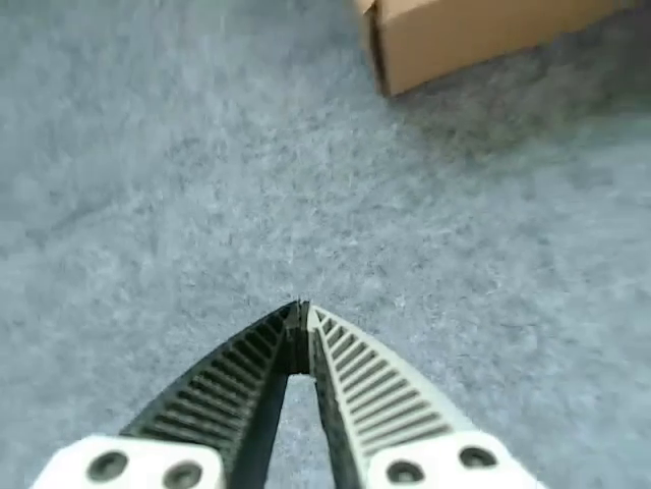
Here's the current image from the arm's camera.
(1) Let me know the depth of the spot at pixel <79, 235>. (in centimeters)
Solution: 22.4cm.
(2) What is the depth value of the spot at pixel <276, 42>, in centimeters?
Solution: 20.7cm.
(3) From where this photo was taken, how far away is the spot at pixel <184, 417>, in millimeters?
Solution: 85mm.
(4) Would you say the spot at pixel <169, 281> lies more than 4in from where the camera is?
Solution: Yes.
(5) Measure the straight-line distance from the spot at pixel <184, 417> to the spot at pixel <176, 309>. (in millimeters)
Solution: 133mm.
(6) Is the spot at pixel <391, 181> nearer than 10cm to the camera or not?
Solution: No.
